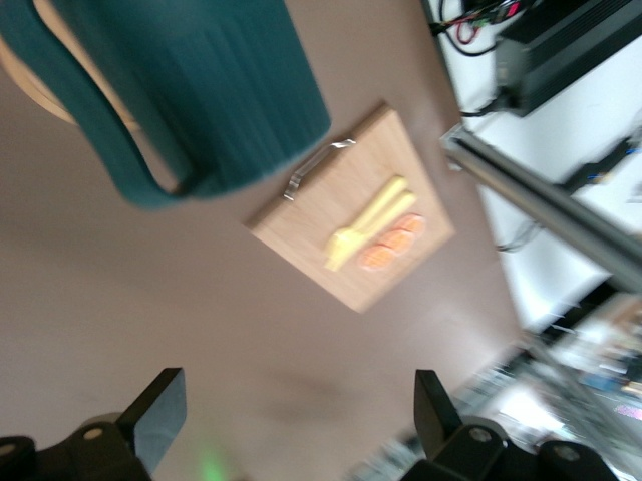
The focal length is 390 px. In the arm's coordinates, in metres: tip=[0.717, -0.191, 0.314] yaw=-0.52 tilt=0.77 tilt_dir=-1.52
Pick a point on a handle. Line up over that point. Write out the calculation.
Handle: pixel (25, 32)
Where the gripper would land: (160, 121)
Error right in the image ≈ -0.052 m
Error up in the image ≈ 0.120 m
Image right, in the arm's axes = (cos(yaw), sin(yaw)) = (cos(-0.52), sin(-0.52)) = (0.868, -0.497)
Image up, in the arm's axes = (-sin(yaw), cos(yaw)) = (0.497, 0.868)
Move = error right · image right + error up · image up = -0.052 · (0.868, -0.497) + 0.120 · (0.497, 0.868) = (0.015, 0.130) m
Goal = tip + move = (0.717, -0.191) + (0.015, 0.130) = (0.732, -0.061) m
Length of the move = √(0.015² + 0.130²) = 0.131 m
Lined up to begin with (within 0.02 m)? 0.131 ≥ 0.02, so no
